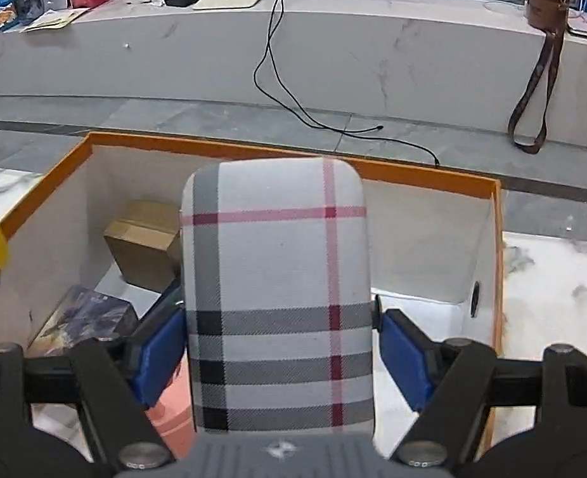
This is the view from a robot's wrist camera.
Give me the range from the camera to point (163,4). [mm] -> 1330 millimeters or so.
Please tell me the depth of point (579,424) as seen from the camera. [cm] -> Point (579,424) sits about 6.0 centimeters away.
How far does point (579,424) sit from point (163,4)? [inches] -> It's about 61.0 inches.
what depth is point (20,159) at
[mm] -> Roughly 1317 millimeters.
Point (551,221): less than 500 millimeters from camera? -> No
